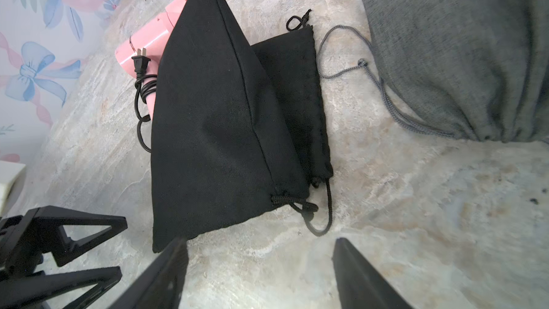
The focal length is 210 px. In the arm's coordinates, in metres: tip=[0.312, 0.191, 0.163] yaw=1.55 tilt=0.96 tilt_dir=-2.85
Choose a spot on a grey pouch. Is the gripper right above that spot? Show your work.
Grey pouch: at (459, 42)
Spot straight below the gripper: (320, 240)
Offset right in the picture ≈ 0.144 m
Offset up in the picture ≈ 0.147 m
Picture right, in the arm's axes = (cos(yaw), sin(yaw)) = (cos(1.55), sin(1.55)) = (0.021, 1.000)
Picture up, in the arm's axes = (-sin(yaw), cos(yaw)) = (-1.000, 0.021)
Move = offset right × picture right + offset up × picture up = 0.144 × (0.021, 1.000) + 0.147 × (-1.000, 0.021) = (-0.144, 0.147) m
Goal = tip + move = (0.312, 0.191) + (-0.144, 0.147) = (0.168, 0.338) m
Distance to move = √((-0.144)² + 0.147²) = 0.206 m
Lined up (within 0.02 m)? 0.206 ≥ 0.02, so no
